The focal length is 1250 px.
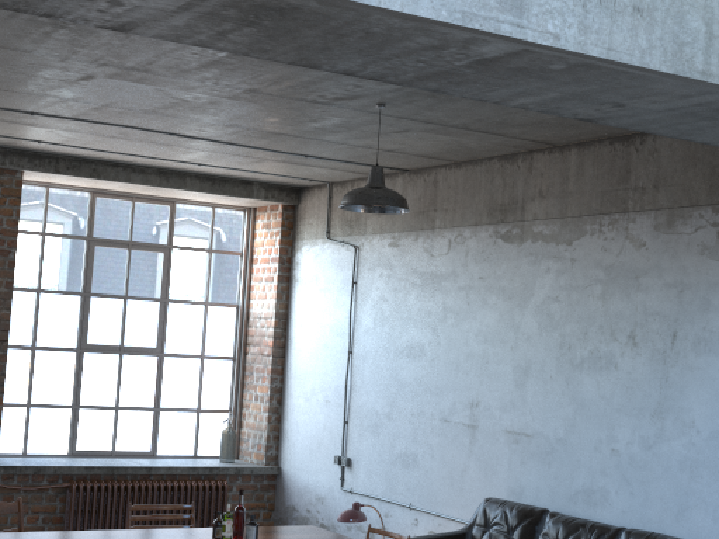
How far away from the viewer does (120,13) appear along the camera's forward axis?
4885 mm

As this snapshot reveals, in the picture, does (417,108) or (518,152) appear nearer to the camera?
(417,108)

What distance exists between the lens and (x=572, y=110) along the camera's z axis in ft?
20.5

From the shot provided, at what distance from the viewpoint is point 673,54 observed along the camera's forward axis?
5.34 m

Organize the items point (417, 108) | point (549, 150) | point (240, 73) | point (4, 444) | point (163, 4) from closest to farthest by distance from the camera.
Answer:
point (163, 4) → point (240, 73) → point (417, 108) → point (549, 150) → point (4, 444)

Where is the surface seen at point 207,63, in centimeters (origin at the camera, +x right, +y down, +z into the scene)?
(-96, -130, 784)

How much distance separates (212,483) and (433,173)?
4115 millimetres

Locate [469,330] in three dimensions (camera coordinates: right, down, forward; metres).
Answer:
(0.96, 0.53, 10.87)

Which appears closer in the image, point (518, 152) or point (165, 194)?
point (518, 152)

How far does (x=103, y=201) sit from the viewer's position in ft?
44.3

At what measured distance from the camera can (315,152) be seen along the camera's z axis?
11185mm

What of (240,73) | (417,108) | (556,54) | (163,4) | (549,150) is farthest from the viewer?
(549,150)

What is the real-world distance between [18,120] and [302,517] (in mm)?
5203

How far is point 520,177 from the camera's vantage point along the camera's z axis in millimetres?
10440

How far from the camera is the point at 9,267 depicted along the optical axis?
12.2 m

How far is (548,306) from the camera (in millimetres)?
9991

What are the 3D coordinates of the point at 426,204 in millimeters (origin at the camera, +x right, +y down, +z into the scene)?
(623, -612, 11615)

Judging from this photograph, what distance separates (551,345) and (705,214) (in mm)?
1848

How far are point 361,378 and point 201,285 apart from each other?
2681 millimetres

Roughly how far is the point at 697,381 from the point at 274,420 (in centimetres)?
610

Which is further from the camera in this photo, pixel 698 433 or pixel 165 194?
pixel 165 194

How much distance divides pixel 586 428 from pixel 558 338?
0.77 metres

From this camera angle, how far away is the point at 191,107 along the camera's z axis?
30.7 feet
